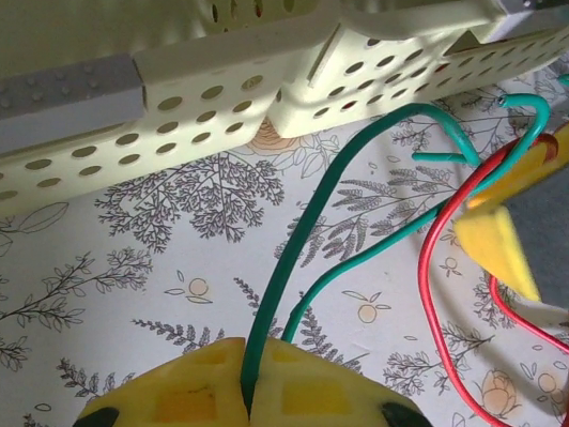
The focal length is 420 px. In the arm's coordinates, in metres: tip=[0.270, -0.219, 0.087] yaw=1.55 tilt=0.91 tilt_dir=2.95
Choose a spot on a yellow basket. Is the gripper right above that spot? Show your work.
Yellow basket: at (415, 57)
Going straight down, the gripper lands at: (208, 377)
Error right in the picture ≈ 0.073 m
Error up in the picture ≈ 0.117 m
Picture right, in the arm's axes = (cos(yaw), sin(yaw)) = (cos(1.55), sin(1.55)) = (0.021, 1.000)
Picture up, in the arm's axes = (-sin(yaw), cos(yaw)) = (-1.000, 0.021)
Move = error right · picture right + error up · picture up = 0.073 · (0.021, 1.000) + 0.117 · (-1.000, 0.021) = (-0.115, 0.075) m
New position = tip + move = (0.270, -0.219) + (-0.115, 0.075) = (0.155, -0.144) m
Length of the move = √((-0.115)² + 0.075²) = 0.137 m
Lined up (within 0.02 m)? 0.137 ≥ 0.02, so no
